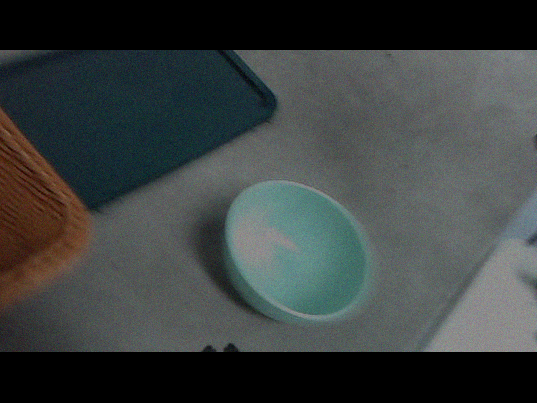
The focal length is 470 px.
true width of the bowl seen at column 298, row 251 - 0.12m
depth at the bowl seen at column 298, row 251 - 0.43m
